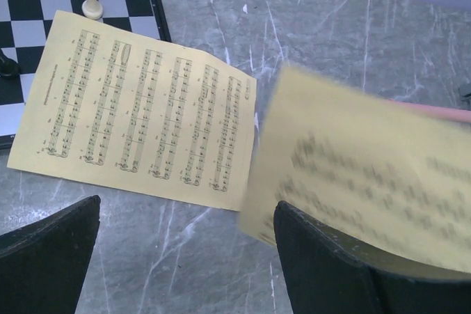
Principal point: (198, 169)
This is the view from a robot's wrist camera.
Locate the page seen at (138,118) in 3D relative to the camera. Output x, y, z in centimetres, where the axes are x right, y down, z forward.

[-7.6, -6.4, 38.3]

